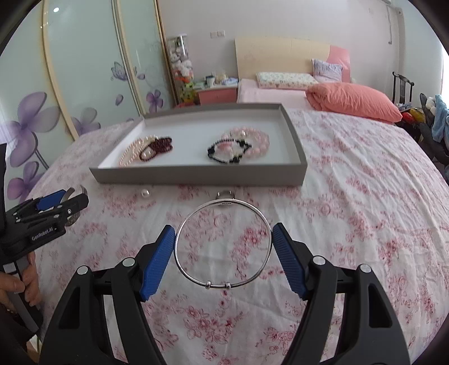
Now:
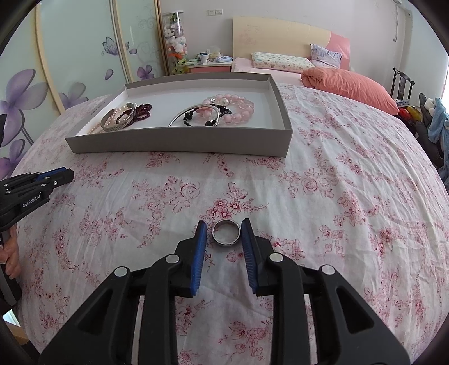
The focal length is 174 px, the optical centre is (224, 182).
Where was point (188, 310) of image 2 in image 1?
[228, 322]
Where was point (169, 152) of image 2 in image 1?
[198, 185]
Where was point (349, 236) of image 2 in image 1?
[359, 250]
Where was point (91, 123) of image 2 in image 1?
[115, 155]
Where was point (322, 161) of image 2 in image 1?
[334, 186]
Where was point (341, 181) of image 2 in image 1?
[351, 203]
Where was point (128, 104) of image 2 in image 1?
[150, 137]
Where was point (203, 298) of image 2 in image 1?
[241, 311]
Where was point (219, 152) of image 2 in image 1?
[244, 184]
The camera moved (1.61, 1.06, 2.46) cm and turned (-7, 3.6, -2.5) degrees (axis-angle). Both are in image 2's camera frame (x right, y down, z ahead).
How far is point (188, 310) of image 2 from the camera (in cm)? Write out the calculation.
Match in image 1: (228, 322)
Lens distortion: too large to triangulate
Estimated depth ~ 9.0 cm
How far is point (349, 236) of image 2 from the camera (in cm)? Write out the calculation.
Match in image 1: (359, 250)
Lens distortion: too large to triangulate
Estimated depth ~ 11.4 cm
